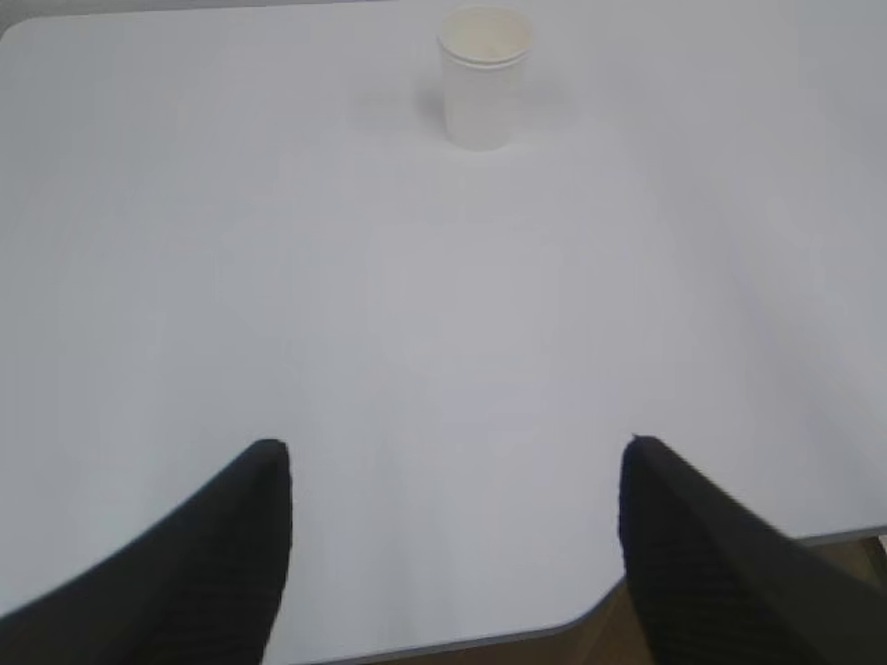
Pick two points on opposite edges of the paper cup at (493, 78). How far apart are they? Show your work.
True span ≈ 5.7 cm
Edges: (444, 78), (521, 78)
Span in pixels = 521 − 444 = 77 px
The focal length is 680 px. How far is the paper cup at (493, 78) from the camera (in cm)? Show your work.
Depth = focal length × true span / span in pixels = 680 × 5.7 / 77 = 50.3 cm
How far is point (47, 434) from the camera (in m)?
0.392
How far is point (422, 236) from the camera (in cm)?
49.3
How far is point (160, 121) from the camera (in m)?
0.567
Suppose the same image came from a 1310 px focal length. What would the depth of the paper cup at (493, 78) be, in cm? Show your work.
Depth = focal length × true span / span in pixels = 1310 × 5.7 / 77 = 97.0 cm
